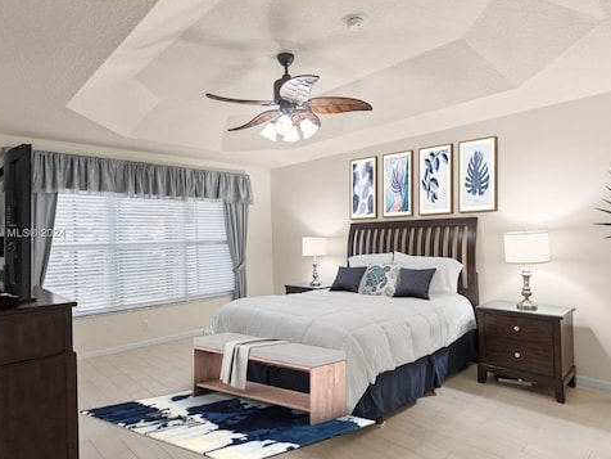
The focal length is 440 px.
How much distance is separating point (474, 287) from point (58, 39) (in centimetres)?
401

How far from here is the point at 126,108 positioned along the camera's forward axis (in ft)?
13.7

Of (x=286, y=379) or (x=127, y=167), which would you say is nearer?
(x=286, y=379)

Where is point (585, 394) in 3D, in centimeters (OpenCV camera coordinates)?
(231, 135, 358)

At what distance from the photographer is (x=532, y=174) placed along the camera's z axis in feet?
13.5

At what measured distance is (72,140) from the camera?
15.8 feet

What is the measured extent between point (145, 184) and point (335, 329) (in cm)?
336

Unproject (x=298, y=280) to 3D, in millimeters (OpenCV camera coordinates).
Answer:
(-103, 762, 6538)

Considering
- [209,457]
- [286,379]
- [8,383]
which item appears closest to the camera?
[8,383]

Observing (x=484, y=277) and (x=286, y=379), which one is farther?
(x=484, y=277)

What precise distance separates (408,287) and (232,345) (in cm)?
177

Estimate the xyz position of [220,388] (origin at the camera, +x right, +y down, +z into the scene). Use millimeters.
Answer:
(-675, 1261, 3495)

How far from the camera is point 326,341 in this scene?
3138 mm

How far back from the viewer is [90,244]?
5043mm

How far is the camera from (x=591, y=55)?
10.3 feet

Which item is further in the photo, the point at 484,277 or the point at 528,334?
the point at 484,277

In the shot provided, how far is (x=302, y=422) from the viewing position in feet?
10.0

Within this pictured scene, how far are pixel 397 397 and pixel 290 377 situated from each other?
823 millimetres

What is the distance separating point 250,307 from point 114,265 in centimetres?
226

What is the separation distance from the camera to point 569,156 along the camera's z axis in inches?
153

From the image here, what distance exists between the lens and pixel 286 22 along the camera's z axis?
110 inches

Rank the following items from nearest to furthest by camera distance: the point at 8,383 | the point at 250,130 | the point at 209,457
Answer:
the point at 8,383 → the point at 209,457 → the point at 250,130

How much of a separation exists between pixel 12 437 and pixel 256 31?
2.56 metres
